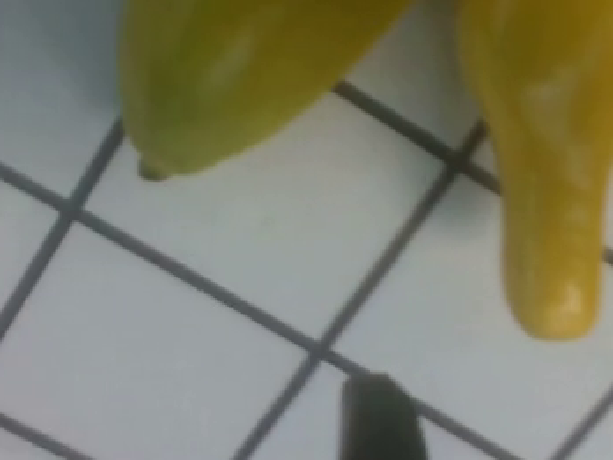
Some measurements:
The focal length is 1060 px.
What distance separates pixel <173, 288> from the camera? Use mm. 170 mm
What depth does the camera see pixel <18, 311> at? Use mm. 168 mm
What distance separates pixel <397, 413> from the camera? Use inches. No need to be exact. 4 in
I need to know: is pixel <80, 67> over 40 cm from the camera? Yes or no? No
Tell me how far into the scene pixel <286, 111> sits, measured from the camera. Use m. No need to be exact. 0.14 m
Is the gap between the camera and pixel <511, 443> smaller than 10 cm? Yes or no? No
